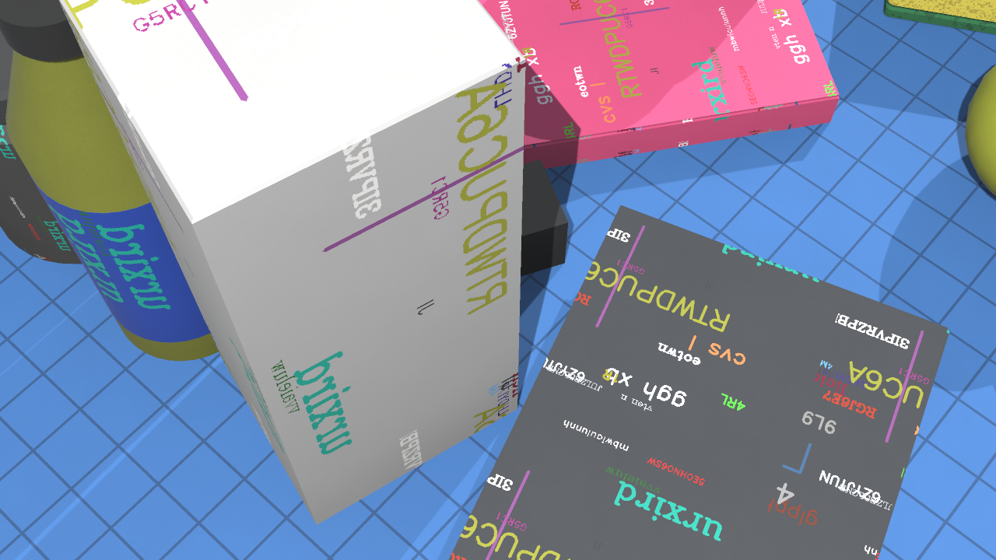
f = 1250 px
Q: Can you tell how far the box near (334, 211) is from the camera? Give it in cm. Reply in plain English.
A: From where the picture was taken, the box near (334, 211) is about 27.3 centimetres away.
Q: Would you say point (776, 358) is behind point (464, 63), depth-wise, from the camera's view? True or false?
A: True
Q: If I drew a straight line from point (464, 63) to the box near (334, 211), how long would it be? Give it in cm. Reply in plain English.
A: The 3D distance between point (464, 63) and the box near (334, 211) comes to 4.3 centimetres.
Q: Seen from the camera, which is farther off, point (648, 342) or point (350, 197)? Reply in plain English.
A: Of the pair point (648, 342) and point (350, 197), the one farther out is point (648, 342).
